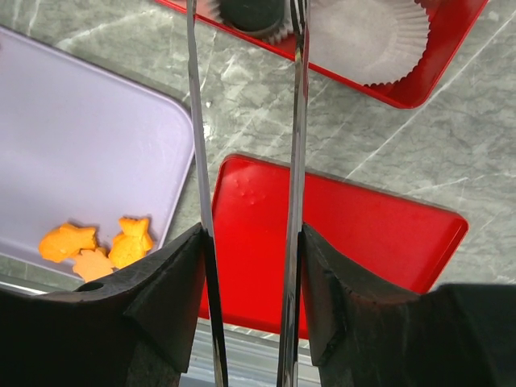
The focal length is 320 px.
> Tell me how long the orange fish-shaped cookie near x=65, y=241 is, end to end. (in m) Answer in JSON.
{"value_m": 0.062}
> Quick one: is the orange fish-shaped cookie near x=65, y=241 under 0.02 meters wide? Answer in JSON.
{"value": false}
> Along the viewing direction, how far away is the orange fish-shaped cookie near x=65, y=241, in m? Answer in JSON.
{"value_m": 0.311}
